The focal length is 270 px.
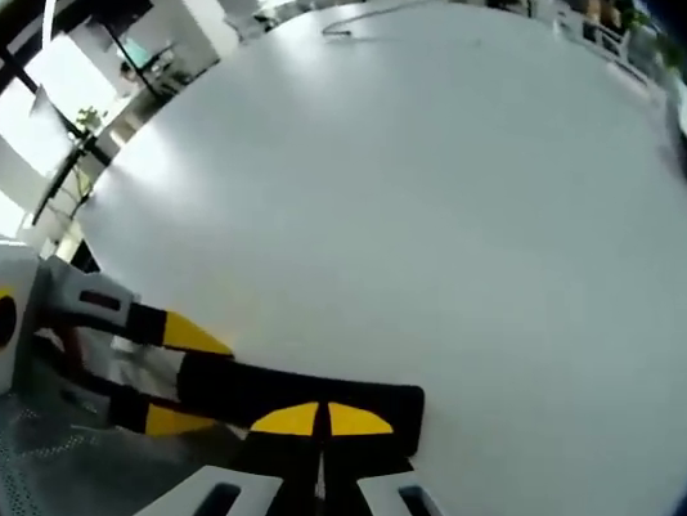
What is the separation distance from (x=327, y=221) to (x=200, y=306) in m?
0.117

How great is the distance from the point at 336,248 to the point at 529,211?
14.2 centimetres

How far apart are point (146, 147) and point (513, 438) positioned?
2.236 feet

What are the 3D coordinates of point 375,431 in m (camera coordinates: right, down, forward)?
(0.012, 0.057, 0.077)

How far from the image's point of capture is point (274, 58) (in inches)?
18.11

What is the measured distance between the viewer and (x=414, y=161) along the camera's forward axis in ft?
0.668

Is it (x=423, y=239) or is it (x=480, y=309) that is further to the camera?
(x=423, y=239)

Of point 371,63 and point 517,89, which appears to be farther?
point 371,63

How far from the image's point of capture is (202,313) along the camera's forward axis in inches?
7.16

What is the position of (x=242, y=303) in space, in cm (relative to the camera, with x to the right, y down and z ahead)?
(-7.0, 3.1, 17.8)

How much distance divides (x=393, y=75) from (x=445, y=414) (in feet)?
1.177

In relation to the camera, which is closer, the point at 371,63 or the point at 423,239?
the point at 423,239

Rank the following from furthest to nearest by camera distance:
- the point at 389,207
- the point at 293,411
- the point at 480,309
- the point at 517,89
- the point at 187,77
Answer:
the point at 187,77 > the point at 517,89 > the point at 389,207 > the point at 480,309 > the point at 293,411

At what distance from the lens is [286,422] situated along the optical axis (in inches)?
3.09

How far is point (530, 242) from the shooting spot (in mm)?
149

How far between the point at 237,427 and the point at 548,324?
0.642ft

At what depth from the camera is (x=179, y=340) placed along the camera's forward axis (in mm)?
128

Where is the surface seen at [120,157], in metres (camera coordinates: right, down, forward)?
(-0.554, -0.269, 0.482)

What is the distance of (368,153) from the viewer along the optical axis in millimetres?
220

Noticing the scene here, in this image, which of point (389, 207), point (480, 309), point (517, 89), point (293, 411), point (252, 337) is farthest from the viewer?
point (517, 89)

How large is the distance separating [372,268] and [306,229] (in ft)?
0.193

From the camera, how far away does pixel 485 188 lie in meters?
0.176

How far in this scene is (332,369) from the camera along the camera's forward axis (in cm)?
14.2
